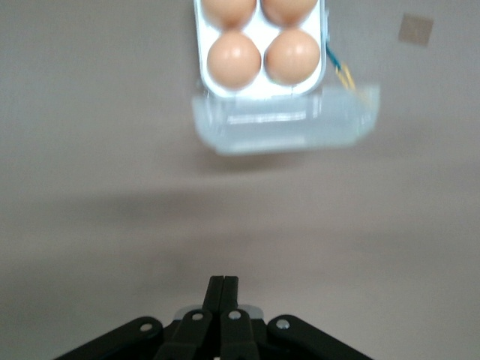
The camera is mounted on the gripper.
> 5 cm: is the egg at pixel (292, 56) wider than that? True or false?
false
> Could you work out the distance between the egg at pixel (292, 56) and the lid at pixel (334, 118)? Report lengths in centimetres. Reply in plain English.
5.3 cm or so.
